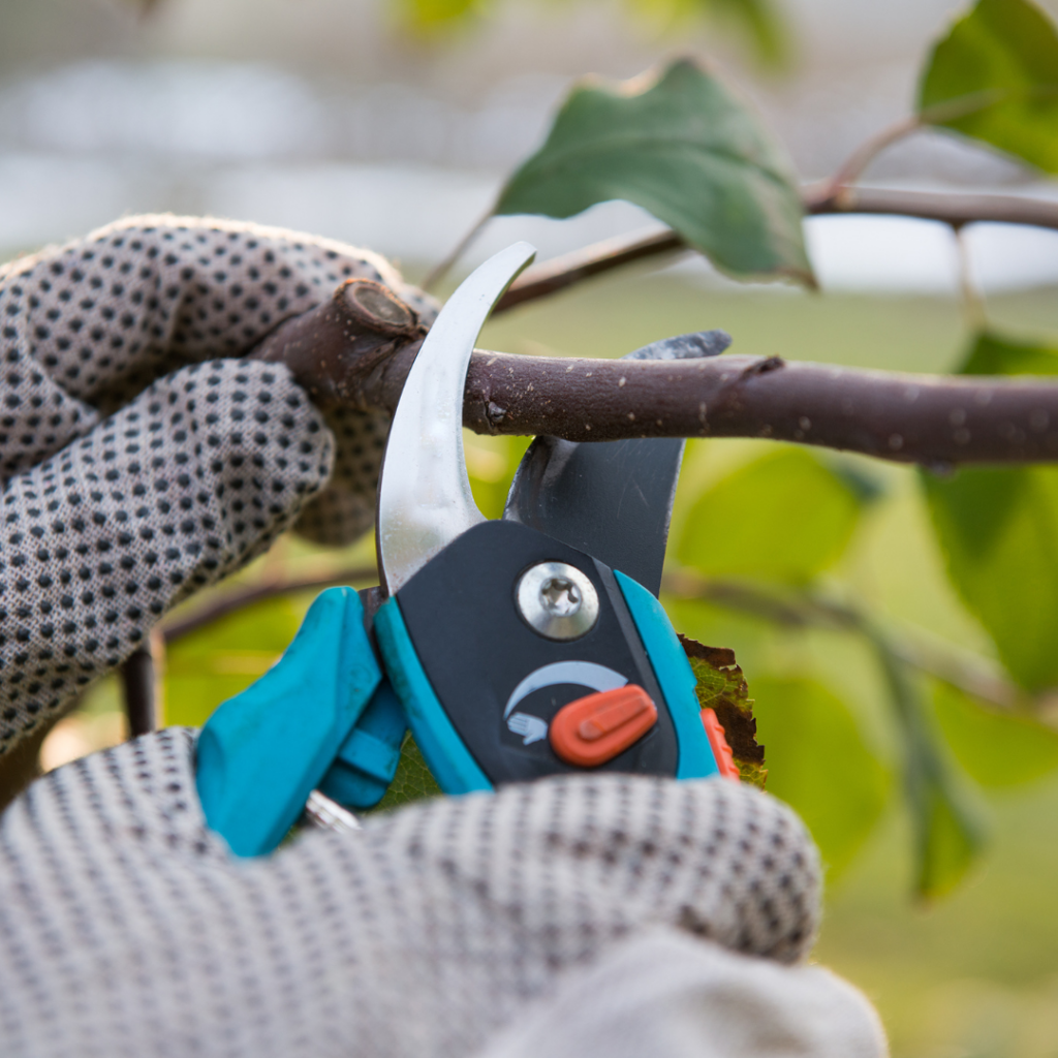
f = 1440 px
Q1. How much further from the camera does the silver pivot bolt located at (557, 600) appear to be than the surface at (461, 908)?
A1. 1.5 in

Q2. Camera-to-pruning shears located at (476, 623) range?
A2. 9.6 in

Q3. Distance of the silver pivot bolt located at (557, 600) relative to the pruning shears located at (476, 623)?
A3. 0.6 in

Q4. From the camera, how far is the surface at (411, 526)?
A4. 10.0 in

Q5. Tell me the distance from the viewpoint to the teal grip located at (287, 727).
A5. 9.2 in

Q6. What's the depth of the curved steel blade located at (437, 430) in this frame?
A6. 10.2 in

Q7. From this vantage point, how far off is the orange safety latch located at (601, 724)?
A7. 9.3 in

